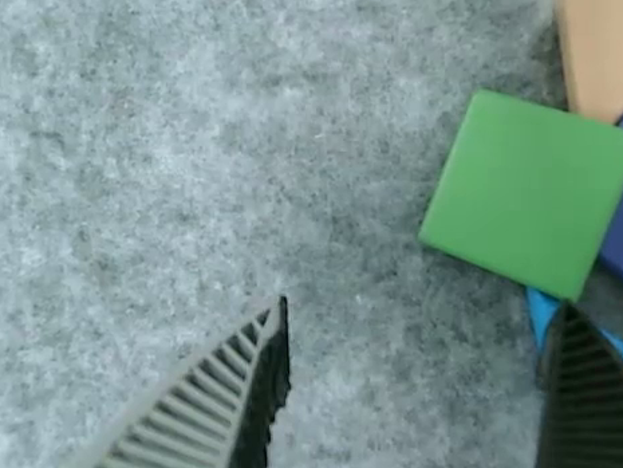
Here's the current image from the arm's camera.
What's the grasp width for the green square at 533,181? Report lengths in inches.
~1.3 in

